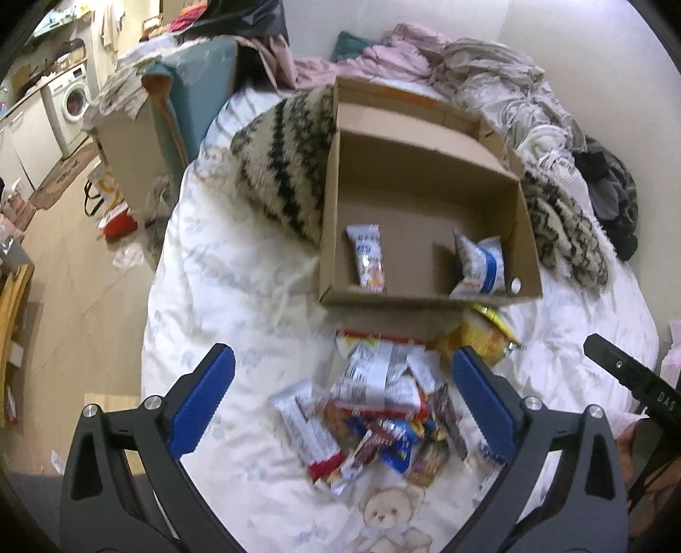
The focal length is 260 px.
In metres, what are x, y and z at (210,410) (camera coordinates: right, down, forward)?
(-0.048, 0.050, 0.077)

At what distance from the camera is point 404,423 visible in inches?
7.99

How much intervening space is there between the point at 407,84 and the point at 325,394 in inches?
53.81

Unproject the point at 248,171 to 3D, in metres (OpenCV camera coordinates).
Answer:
(-0.125, -0.135, 0.316)

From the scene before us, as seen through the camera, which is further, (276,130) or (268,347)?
(276,130)

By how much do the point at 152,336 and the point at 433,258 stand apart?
15.14 inches

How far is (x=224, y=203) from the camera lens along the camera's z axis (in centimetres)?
37.3

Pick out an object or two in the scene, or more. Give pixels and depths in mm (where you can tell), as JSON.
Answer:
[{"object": "open cardboard box", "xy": [426, 183], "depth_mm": 351}, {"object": "teal cushion", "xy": [200, 94], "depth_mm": 376}, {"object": "floor", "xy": [72, 277]}, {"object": "yellow bag", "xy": [481, 340], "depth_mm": 241}]

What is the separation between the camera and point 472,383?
85mm

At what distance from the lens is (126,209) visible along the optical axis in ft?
2.464

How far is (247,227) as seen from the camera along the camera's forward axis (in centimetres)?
35.2

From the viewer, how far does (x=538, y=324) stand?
32.9cm

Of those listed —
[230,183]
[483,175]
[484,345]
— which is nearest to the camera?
[484,345]

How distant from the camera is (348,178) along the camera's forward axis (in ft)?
1.141

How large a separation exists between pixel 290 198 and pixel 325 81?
901mm

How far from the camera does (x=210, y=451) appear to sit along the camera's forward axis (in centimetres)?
18.8

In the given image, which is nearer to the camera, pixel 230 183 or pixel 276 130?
pixel 276 130

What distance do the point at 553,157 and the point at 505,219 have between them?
379 millimetres
